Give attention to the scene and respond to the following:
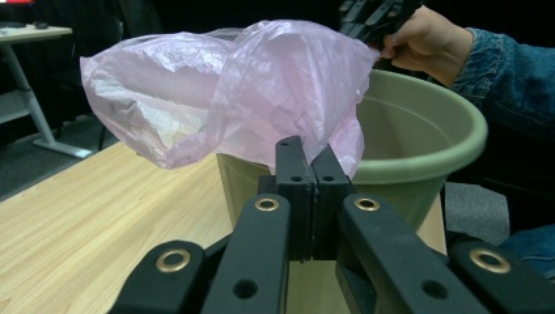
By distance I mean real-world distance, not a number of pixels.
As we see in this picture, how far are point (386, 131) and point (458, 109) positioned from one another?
8.8 cm

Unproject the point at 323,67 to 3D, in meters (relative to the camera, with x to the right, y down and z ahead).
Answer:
(0.021, -0.040, 0.126)

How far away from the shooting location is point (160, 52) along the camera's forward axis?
0.482ft

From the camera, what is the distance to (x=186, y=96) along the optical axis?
0.484 ft

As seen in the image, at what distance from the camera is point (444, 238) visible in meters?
0.364

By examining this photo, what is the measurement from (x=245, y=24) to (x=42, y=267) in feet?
4.046

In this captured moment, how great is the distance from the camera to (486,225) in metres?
1.266

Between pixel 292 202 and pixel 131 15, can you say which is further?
pixel 131 15

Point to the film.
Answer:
[262,84]

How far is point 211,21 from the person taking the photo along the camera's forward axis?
135.9cm

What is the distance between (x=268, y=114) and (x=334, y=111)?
2.8 centimetres

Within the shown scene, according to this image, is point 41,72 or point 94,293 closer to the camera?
point 94,293

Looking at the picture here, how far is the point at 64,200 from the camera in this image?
0.420m

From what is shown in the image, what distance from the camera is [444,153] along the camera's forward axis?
0.500 feet

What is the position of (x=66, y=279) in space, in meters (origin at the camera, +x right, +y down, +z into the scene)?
(-0.231, 0.133, 0.307)

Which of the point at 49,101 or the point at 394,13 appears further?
the point at 49,101

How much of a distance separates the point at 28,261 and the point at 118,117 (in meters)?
0.305

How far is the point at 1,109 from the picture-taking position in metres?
1.619
